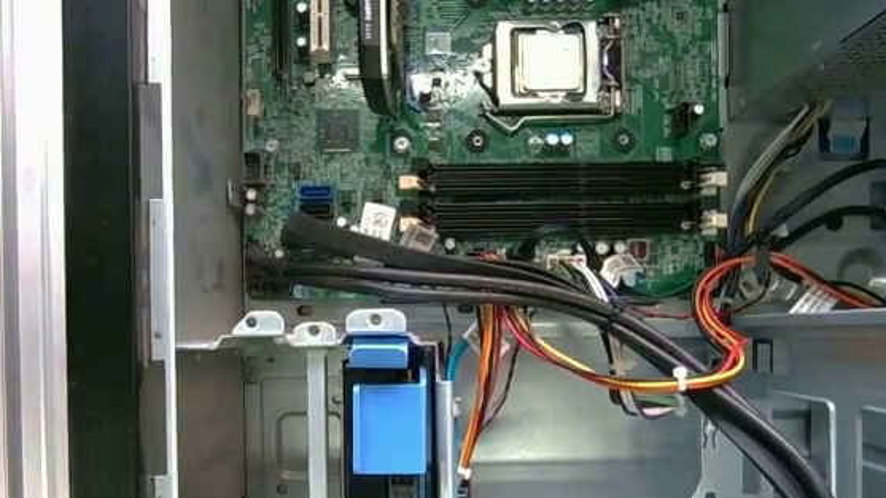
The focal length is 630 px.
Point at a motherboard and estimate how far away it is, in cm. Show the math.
Location: (454, 101)
Opposite edges: (244, 121), (719, 121)
Size in pixels = 719 - 244 = 475 px
True size ~ 24.5 cm
Distance = focal length * true size / size in pixels = 630 * 24.5 / 475 = 32.5 cm
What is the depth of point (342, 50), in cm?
32.1
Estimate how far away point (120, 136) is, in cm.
16.6
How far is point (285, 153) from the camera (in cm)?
32.2
